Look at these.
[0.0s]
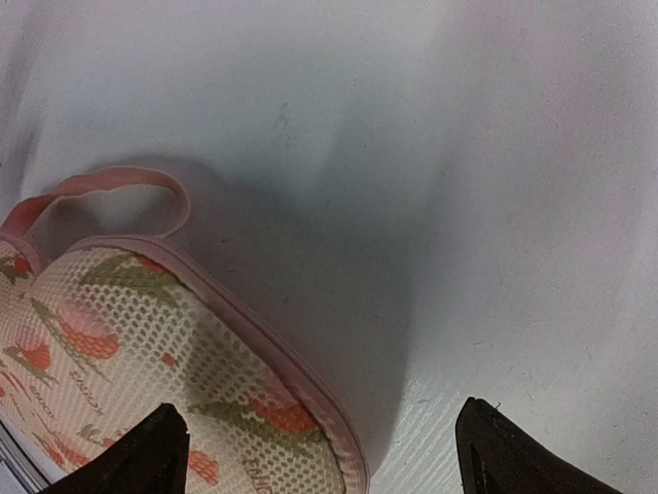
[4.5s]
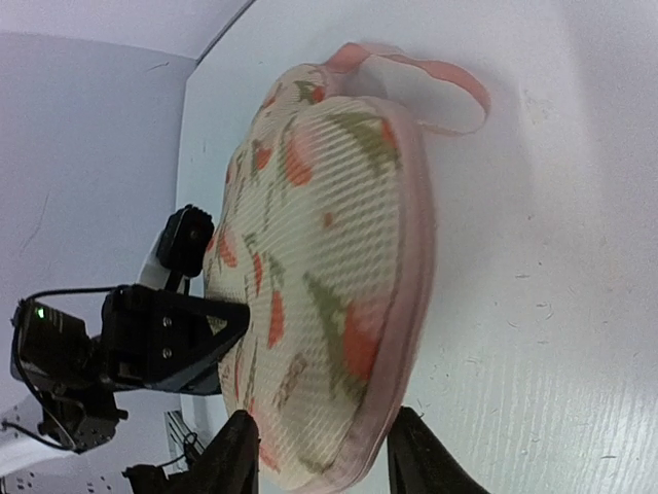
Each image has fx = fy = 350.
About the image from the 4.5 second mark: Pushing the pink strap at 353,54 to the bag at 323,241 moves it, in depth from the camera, closer
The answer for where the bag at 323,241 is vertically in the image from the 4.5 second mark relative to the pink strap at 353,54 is down.
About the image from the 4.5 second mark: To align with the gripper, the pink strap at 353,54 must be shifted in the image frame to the left.
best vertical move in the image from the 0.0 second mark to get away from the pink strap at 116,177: down
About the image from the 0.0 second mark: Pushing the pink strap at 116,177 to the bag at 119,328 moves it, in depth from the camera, closer
